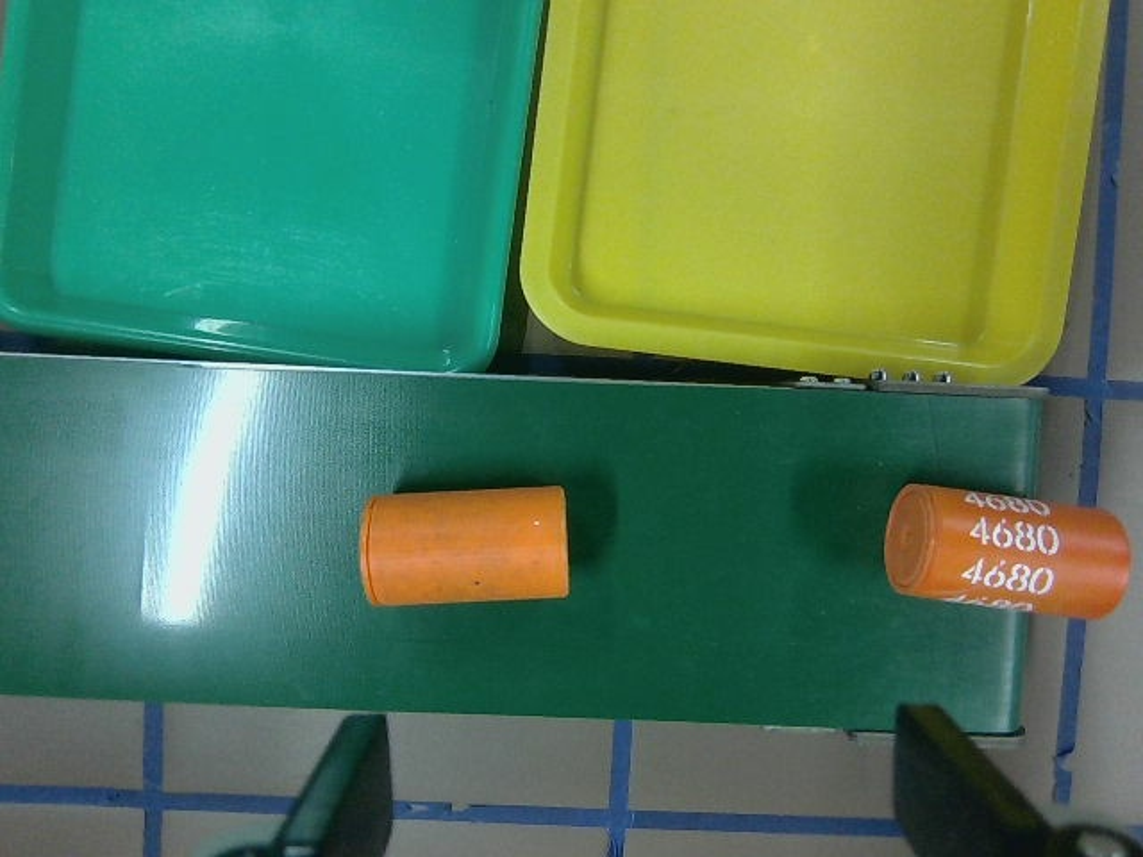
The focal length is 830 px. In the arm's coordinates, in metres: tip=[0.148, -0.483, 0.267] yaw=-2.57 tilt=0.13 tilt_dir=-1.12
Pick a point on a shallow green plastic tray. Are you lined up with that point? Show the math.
Shallow green plastic tray: pixel (275, 179)
Spot straight below the gripper: (598, 567)
Offset right in the picture ≈ -0.156 m
Offset up in the picture ≈ 0.191 m
Picture right, in the arm's axes = (cos(yaw), sin(yaw)) = (cos(-2.57), sin(-2.57)) = (-0.841, -0.541)
Picture up, in the arm's axes = (-sin(yaw), cos(yaw)) = (0.541, -0.841)
Move = offset right × picture right + offset up × picture up = -0.156 × (-0.841, -0.541) + 0.191 × (0.541, -0.841) = (0.235, -0.076) m
Goal = tip + move = (0.148, -0.483) + (0.235, -0.076) = (0.383, -0.559) m
Length of the move = √(0.235² + (-0.076)²) = 0.247 m
Lined up (within 0.02 m)? 0.247 ≥ 0.02, so no
